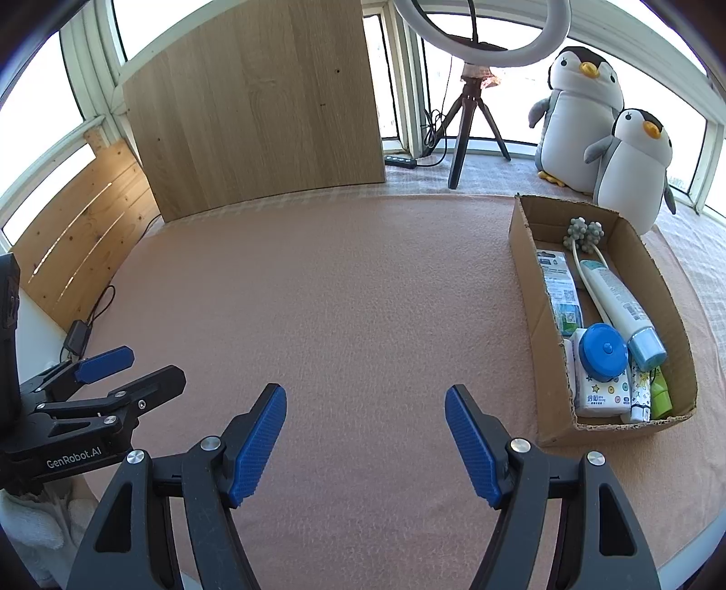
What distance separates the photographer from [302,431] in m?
0.220

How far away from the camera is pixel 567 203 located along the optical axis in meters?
0.249

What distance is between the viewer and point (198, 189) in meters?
0.481

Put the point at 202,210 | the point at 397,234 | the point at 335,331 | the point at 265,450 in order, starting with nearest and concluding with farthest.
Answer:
the point at 265,450 → the point at 335,331 → the point at 397,234 → the point at 202,210

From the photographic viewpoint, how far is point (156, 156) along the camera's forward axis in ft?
1.379

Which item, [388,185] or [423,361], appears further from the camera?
[388,185]

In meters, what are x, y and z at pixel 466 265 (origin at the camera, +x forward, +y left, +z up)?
(0.298, -0.115, 0.056)

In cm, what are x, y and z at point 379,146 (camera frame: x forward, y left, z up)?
(39.2, -2.3, 27.1)

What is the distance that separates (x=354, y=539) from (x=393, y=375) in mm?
144

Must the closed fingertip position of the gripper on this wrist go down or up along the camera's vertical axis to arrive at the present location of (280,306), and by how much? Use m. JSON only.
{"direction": "up", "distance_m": 0.047}

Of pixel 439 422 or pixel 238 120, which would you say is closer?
pixel 439 422

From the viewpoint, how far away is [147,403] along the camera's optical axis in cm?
11.2

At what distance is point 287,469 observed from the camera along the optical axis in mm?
202

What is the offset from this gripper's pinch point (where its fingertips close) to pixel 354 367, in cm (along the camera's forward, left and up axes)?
(12.0, 1.1, -1.1)

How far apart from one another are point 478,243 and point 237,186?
454 mm

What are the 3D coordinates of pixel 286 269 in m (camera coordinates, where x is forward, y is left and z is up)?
(0.343, 0.099, 0.058)

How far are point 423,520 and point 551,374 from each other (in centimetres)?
14.3

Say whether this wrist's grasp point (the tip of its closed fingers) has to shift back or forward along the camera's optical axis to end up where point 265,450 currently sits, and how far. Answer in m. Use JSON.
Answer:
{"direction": "back", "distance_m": 0.046}

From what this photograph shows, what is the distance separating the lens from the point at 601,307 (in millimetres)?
206

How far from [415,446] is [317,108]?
475 mm

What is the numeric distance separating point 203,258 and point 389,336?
1.121 ft

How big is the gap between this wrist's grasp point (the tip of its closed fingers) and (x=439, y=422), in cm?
10.9

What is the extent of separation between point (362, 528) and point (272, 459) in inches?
3.75

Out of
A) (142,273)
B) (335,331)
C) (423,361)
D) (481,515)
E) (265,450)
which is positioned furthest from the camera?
(142,273)

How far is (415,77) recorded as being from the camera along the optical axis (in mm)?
358

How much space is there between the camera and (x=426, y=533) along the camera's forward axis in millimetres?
156

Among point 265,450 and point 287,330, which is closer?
point 265,450
